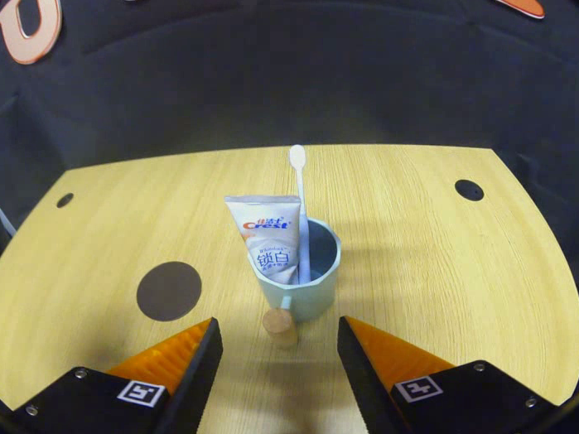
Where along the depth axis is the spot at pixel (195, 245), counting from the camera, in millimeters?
Somewhere near 331 millimeters.
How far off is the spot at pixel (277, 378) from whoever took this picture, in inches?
I'd say 8.1 inches.
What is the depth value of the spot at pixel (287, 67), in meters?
Looks like 0.315 meters.
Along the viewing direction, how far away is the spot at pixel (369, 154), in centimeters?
44.2 centimeters from the camera.
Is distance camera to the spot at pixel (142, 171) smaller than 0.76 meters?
yes
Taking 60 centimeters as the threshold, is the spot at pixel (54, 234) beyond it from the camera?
no
